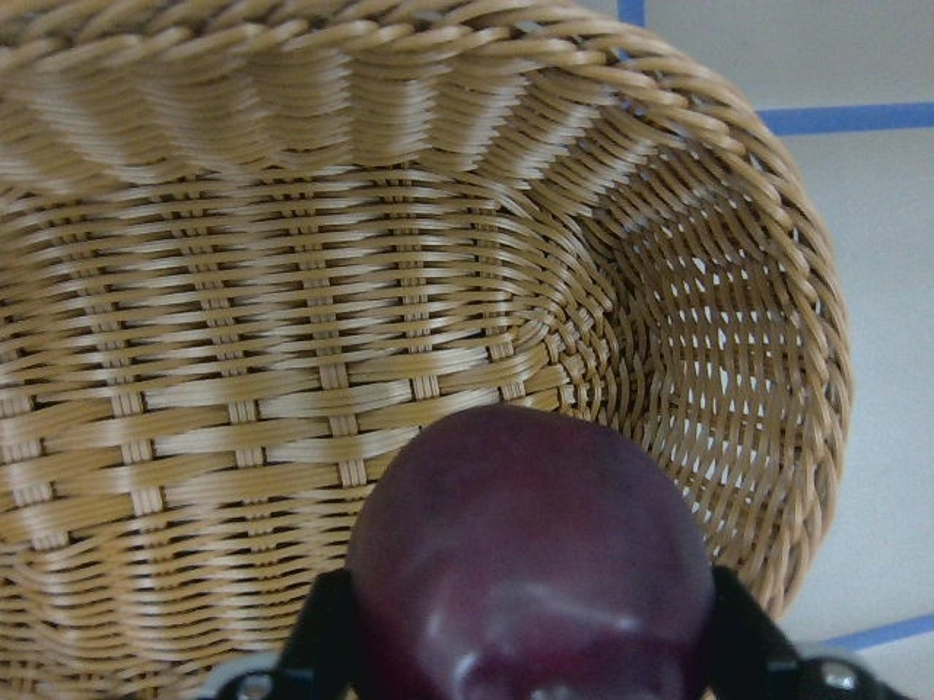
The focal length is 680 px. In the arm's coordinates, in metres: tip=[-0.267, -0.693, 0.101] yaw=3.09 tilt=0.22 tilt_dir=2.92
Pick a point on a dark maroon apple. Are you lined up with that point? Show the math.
Dark maroon apple: at (527, 560)
Going straight down, the gripper lands at: (519, 594)
Error right in the picture: about -0.006 m
Error up in the picture: about 0.023 m
Picture right, in the arm's axes = (cos(yaw), sin(yaw)) = (cos(3.09), sin(3.09)) = (-0.999, 0.052)
Picture up, in the arm's axes = (-sin(yaw), cos(yaw)) = (-0.052, -0.999)
Move = error right * picture right + error up * picture up = -0.006 * (-0.999, 0.052) + 0.023 * (-0.052, -0.999) = (0.005, -0.023) m
New position = tip + move = (-0.267, -0.693) + (0.005, -0.023) = (-0.262, -0.716) m
Distance to move = sqrt(0.005^2 + (-0.023)^2) = 0.024 m
Lined up (within 0.02 m)? 0.024 >= 0.02, so no
